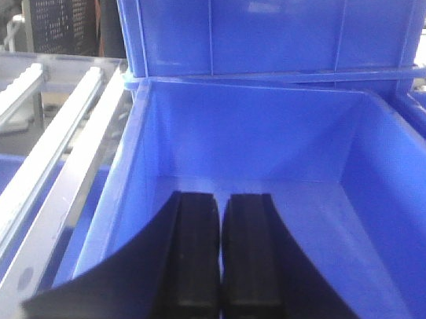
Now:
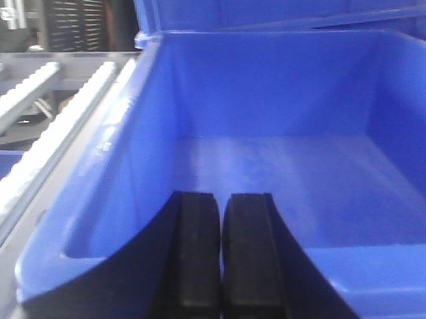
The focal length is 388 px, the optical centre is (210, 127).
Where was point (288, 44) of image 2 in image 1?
[272, 99]
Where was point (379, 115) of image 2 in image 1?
[352, 169]
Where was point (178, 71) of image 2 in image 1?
[163, 116]
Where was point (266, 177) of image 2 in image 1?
hidden
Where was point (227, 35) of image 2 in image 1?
[214, 87]
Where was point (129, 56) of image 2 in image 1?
[115, 64]
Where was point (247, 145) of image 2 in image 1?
[226, 189]
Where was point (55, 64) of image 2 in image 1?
[40, 66]
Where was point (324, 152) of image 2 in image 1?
[297, 203]
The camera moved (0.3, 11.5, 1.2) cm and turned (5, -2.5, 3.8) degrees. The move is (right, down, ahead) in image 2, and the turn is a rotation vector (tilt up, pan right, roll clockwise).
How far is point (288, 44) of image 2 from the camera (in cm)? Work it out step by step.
In image 1: (272, 99)
Lens distortion: small
Corrected for the turn = (272, 99) rotated by (-5, 2.5, -3.8) degrees = (288, 128)
Shift in y = 128 − 44 = 84 px
Pixels from centre = 128 − 127 = 1 px
Depth = (focal length × move down − pixels from centre × move ahead) / shift = (388 × 11.5 − 1 × 1.2) / 84 = (4462 − 1.2) / 84 = 4460.8 / 84 = 53.1 cm
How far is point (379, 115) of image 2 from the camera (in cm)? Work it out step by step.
In image 1: (352, 169)
Lens distortion: small
Corrected for the turn = (352, 169) rotated by (-5, 2.5, -3.8) degrees = (377, 194)
Shift in y = 194 − 115 = 79 px
Pixels from centre = 194 − 127 = 67 px
Depth = (focal length × move down − pixels from centre × move ahead) / shift = (388 × 11.5 − 67 × 1.2) / 79 = (4462 − 80.4) / 79 = 4381.6 / 79 = 55.5 cm
